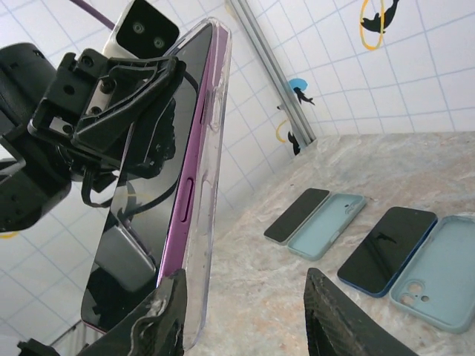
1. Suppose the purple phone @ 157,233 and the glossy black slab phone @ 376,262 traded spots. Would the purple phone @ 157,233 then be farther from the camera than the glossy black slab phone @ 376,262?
Yes
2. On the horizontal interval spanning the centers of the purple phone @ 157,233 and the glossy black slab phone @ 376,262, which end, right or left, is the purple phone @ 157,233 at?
Left
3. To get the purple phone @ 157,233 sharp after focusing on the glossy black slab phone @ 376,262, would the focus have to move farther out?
No
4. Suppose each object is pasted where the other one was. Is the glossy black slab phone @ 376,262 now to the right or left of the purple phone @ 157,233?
Left
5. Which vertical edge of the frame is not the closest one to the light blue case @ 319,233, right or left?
Left
